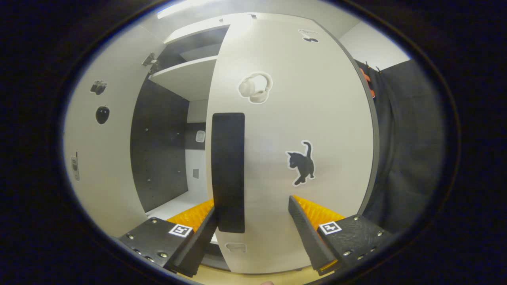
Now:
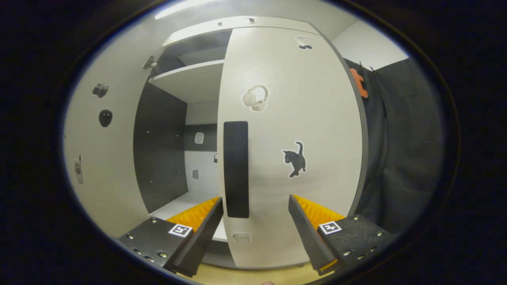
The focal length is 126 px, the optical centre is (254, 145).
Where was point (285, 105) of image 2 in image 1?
[288, 97]
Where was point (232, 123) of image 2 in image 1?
[225, 114]
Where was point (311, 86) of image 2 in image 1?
[317, 78]
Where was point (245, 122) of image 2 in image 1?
[241, 114]
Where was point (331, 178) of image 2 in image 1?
[339, 181]
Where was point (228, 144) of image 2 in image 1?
[220, 138]
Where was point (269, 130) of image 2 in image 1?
[270, 125]
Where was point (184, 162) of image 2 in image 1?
[185, 161]
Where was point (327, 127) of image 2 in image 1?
[335, 122]
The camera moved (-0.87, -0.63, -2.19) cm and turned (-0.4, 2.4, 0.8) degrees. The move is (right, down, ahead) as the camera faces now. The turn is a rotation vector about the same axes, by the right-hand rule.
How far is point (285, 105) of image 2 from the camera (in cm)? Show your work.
Same point in image 1: (288, 97)
Lens distortion: too large to triangulate
Depth: about 17.5 cm
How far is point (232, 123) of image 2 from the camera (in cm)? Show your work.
Same point in image 1: (225, 114)
Lens distortion: too large to triangulate
Depth: about 14.3 cm
